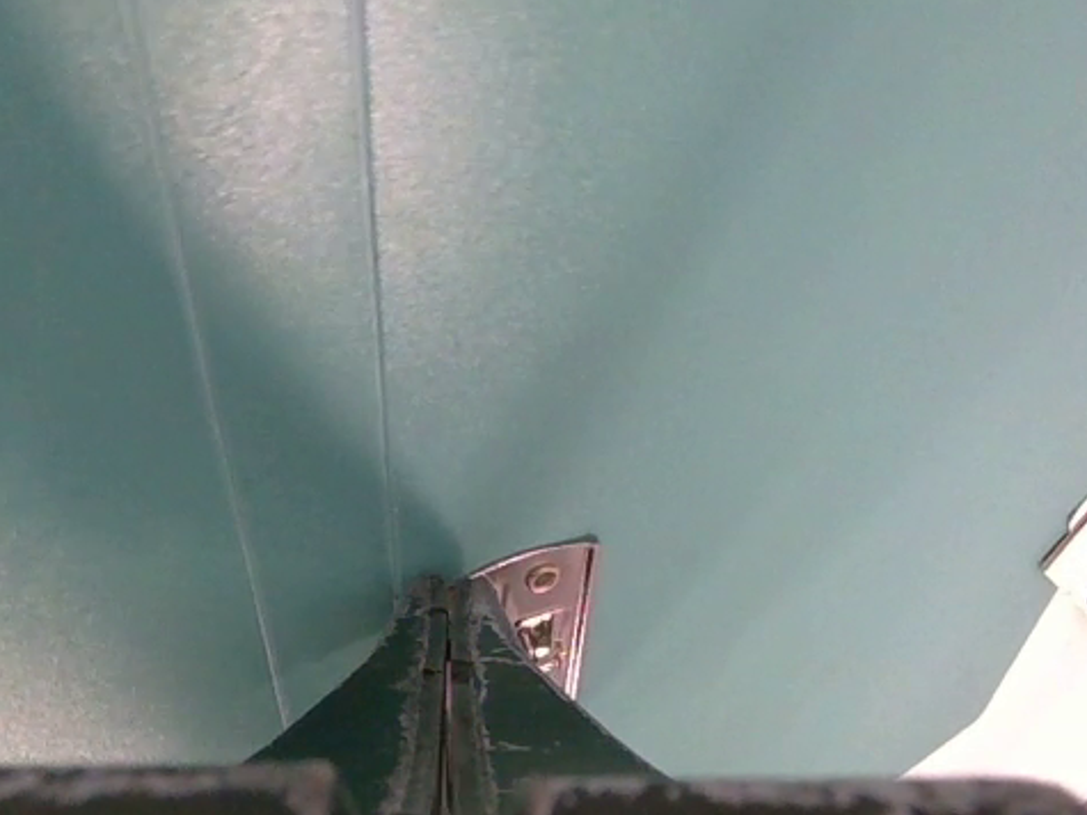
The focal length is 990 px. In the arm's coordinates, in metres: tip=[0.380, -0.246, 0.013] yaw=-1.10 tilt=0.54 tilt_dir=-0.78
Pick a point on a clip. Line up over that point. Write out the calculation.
Clip: at (550, 605)
Where the gripper would land: (438, 589)
Offset right in the image ≈ 0.020 m
Offset up in the image ≈ -0.014 m
Image right, in the arm's axes = (cos(yaw), sin(yaw)) = (cos(-1.10), sin(-1.10)) = (0.454, -0.891)
Image up, in the arm's axes = (-sin(yaw), cos(yaw)) = (0.891, 0.454)
Move = offset right * image right + offset up * image up = 0.020 * (0.454, -0.891) + (-0.014) * (0.891, 0.454) = (-0.003, -0.024) m
New position = tip + move = (0.380, -0.246) + (-0.003, -0.024) = (0.377, -0.270) m
Distance to move = sqrt((-0.003)^2 + (-0.024)^2) = 0.024 m
Lined up before moving (within 0.02 m)? 0.024 >= 0.02, so no
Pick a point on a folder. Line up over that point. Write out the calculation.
Folder: at (857, 271)
Where the gripper would land: (438, 589)
Offset right in the image ≈ 0.076 m
Offset up in the image ≈ 0.034 m
Image right, in the arm's axes = (cos(yaw), sin(yaw)) = (cos(-1.10), sin(-1.10)) = (0.454, -0.891)
Image up, in the arm's axes = (-sin(yaw), cos(yaw)) = (0.891, 0.454)
Move = offset right * image right + offset up * image up = 0.076 * (0.454, -0.891) + 0.034 * (0.891, 0.454) = (0.065, -0.052) m
New position = tip + move = (0.380, -0.246) + (0.065, -0.052) = (0.445, -0.298) m
Distance to move = sqrt(0.065^2 + (-0.052)^2) = 0.083 m
Lined up before moving (within 0.02 m)? 0.083 >= 0.02, so no
